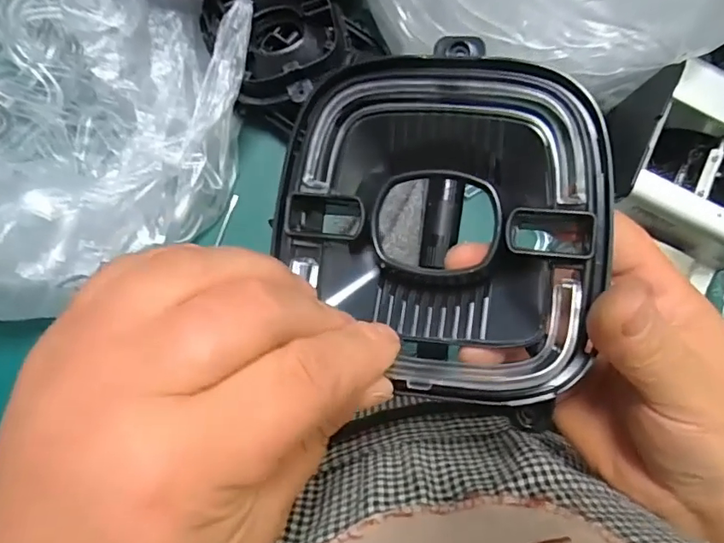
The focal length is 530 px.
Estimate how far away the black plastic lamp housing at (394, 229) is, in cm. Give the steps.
Edges: (445, 38), (445, 400)
Physical size ≈ 13.3 cm
Size in pixels = 400 − 38 = 362 px
Depth = focal length × physical size / size in pixels = 530 × 13.3 / 362 = 19.5 cm
